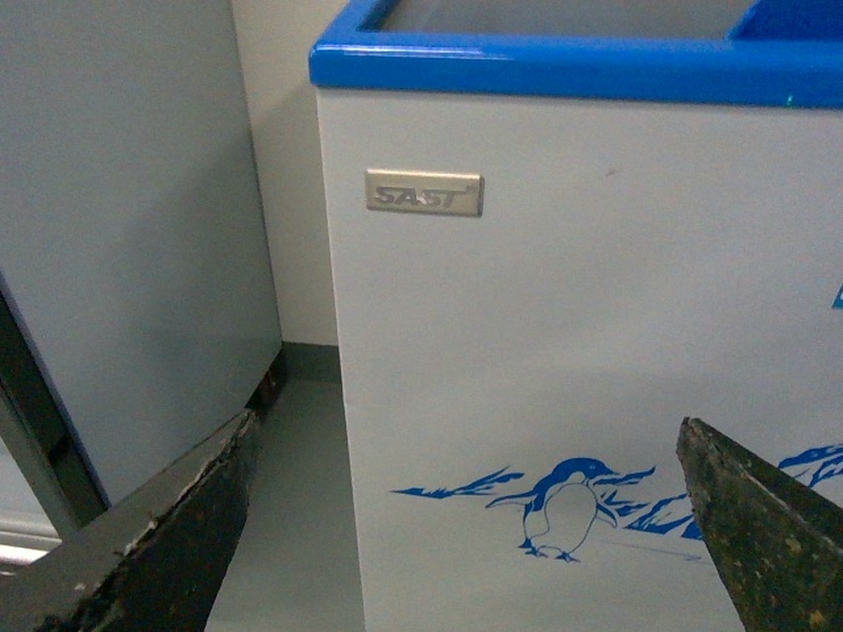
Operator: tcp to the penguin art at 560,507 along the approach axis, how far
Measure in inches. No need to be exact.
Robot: Approximately 9 in.
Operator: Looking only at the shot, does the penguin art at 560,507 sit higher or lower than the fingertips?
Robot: In the shot, the penguin art at 560,507 appears lower than the fingertips.
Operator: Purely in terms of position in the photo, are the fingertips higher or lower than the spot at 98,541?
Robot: In the photo, the fingertips appear higher than the spot at 98,541.
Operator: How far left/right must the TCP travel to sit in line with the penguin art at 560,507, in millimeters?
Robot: It's 105 mm to the right.
